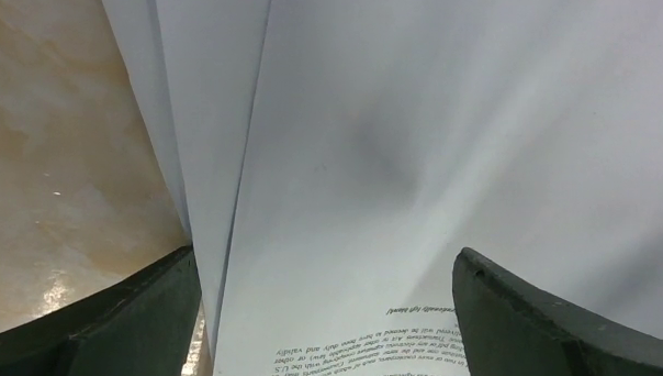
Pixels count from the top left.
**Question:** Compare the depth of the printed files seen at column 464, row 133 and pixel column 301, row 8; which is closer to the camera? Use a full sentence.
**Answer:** Looking at the printed files seen at column 464, row 133 and pixel column 301, row 8, what sits nearer the lens is pixel column 301, row 8.

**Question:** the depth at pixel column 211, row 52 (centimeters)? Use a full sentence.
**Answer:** Along the camera's viewing axis, pixel column 211, row 52 is 11.9cm out.

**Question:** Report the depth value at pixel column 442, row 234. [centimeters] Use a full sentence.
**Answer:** The distance from the camera to pixel column 442, row 234 is 18.1cm.

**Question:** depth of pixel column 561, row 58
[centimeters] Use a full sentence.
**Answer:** In this image, the depth of pixel column 561, row 58 is roughly 15.5cm.

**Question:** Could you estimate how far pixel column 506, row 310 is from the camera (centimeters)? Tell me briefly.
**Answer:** The camera is separated from pixel column 506, row 310 by 10.3cm.

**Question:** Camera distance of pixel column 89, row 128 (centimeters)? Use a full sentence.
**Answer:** The distance between the lens and pixel column 89, row 128 is 11.9cm.

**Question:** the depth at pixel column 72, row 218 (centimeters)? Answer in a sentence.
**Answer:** The camera's distance to pixel column 72, row 218 comes out to 13.0cm.

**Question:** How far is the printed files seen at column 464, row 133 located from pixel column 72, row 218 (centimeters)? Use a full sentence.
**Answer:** Pixel column 72, row 218 lies at a distance from the printed files seen at column 464, row 133 of about 12.3cm.

